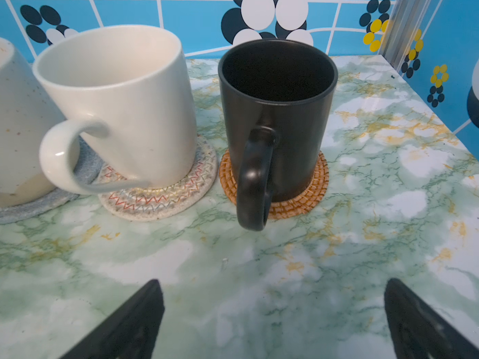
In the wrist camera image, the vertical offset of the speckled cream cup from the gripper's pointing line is 5.1 cm up.
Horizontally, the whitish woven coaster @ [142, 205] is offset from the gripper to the left.
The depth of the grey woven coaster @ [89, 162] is 22.0 cm.
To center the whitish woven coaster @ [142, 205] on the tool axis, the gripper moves 10.7 cm left and 2.9 cm down.
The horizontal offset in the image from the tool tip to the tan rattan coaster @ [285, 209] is 1.5 cm right.
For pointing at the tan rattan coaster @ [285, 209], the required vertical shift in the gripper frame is down.
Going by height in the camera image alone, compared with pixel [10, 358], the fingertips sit higher.
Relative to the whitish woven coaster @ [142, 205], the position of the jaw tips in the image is lower.
